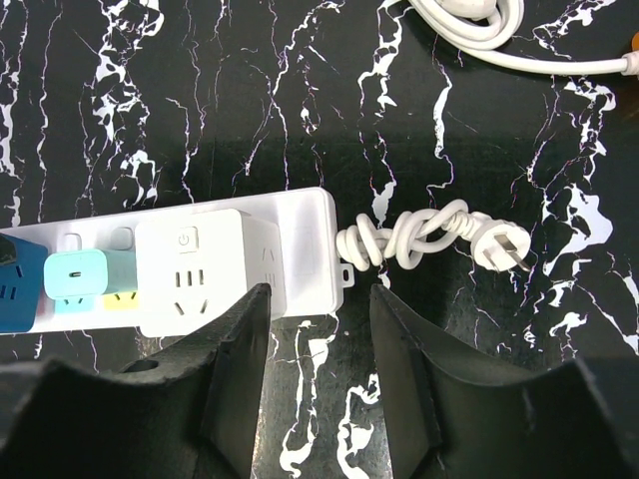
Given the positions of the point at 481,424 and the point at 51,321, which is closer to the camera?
the point at 481,424

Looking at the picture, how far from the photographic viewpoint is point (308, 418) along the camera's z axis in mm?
264

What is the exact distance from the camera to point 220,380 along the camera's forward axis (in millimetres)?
79

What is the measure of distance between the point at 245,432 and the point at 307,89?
23.8 cm

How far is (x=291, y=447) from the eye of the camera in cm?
26.5

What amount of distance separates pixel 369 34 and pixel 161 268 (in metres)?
0.21

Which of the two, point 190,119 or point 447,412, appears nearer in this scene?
point 447,412

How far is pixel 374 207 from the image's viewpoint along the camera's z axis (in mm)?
264

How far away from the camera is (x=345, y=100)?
0.894 feet

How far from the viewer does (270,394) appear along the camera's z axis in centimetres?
27.0

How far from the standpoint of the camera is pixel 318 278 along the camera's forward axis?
0.753 feet

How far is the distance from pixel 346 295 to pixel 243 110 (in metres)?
0.15

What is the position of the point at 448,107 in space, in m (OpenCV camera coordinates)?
(0.083, -0.091, 0.258)

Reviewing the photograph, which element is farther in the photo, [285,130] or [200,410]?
[285,130]

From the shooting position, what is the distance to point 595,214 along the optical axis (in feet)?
0.78

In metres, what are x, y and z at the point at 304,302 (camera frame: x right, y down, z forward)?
(-0.011, 0.035, 0.230)

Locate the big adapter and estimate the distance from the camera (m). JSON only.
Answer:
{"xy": [195, 269], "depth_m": 0.189}

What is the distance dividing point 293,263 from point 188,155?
13.0cm
